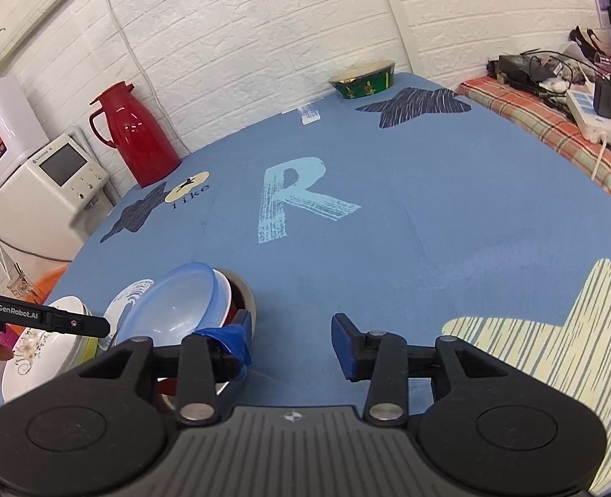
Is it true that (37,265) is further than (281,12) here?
Yes

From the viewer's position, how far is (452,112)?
41.8 cm

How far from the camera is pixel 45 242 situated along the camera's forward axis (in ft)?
2.415

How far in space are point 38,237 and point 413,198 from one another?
3.298ft

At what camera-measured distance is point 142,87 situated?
725 mm

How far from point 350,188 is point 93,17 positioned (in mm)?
882

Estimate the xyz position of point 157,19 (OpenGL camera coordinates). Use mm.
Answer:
(-380, 593, -613)

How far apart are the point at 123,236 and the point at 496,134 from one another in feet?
2.094

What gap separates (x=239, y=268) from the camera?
0.321 metres

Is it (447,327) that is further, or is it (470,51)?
(470,51)

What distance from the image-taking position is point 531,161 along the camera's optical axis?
0.266m

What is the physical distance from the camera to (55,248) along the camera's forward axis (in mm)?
754

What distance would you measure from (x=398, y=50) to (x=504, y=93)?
0.293m

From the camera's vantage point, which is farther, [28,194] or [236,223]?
[28,194]

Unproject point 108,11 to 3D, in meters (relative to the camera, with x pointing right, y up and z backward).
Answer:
(-0.531, 0.643, -0.570)

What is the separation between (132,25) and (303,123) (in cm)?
56.5

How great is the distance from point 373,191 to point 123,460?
329mm

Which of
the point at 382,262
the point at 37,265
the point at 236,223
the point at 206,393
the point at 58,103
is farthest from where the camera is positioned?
the point at 37,265

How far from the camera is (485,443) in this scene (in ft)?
0.143

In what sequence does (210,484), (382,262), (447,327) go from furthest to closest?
(382,262)
(447,327)
(210,484)

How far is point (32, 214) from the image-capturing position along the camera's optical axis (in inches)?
26.52

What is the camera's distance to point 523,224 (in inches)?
8.51

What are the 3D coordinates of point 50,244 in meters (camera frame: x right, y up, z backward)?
(-0.765, 0.006, -0.743)
